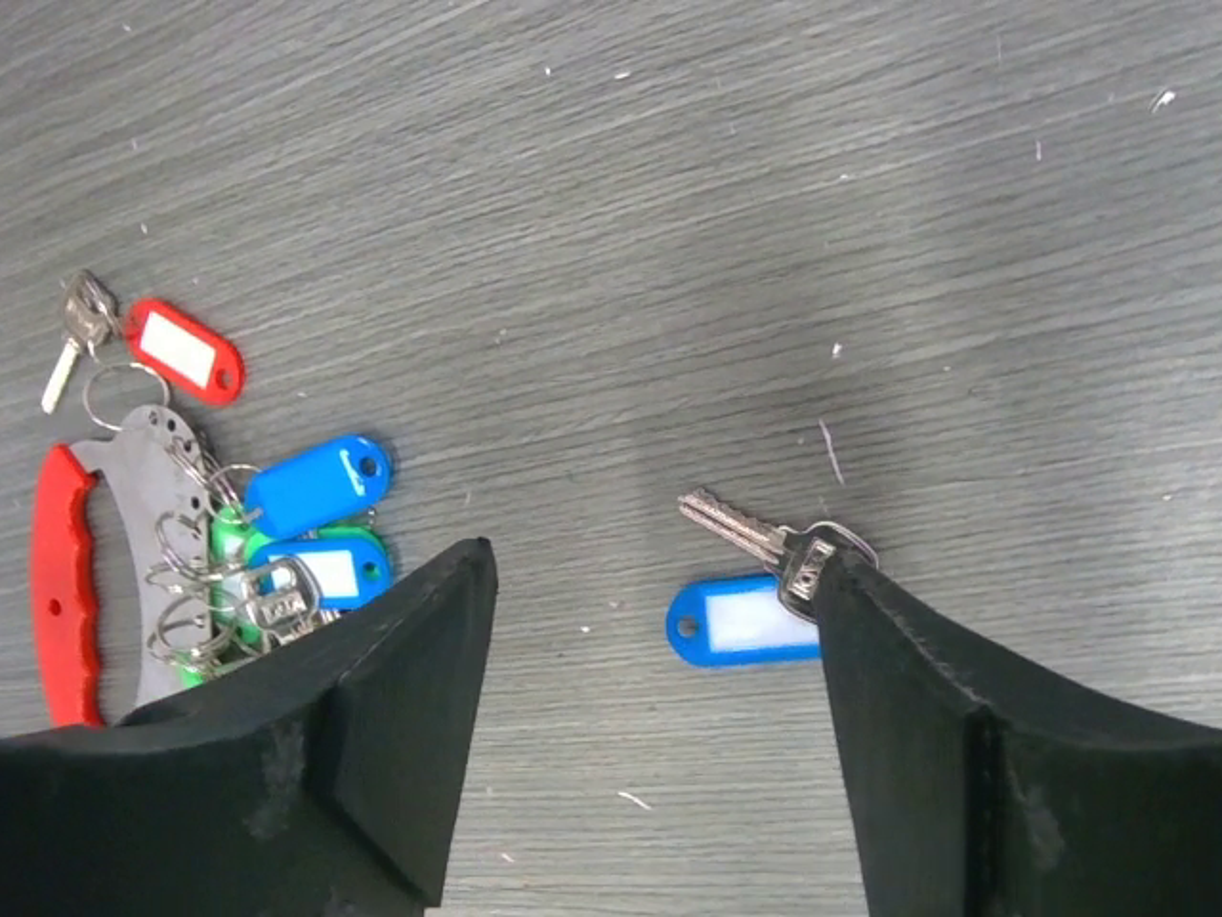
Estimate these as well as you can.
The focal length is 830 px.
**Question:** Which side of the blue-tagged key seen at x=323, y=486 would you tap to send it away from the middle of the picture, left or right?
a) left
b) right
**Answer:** b) right

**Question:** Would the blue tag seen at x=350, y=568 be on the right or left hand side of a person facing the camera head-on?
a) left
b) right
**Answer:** b) right

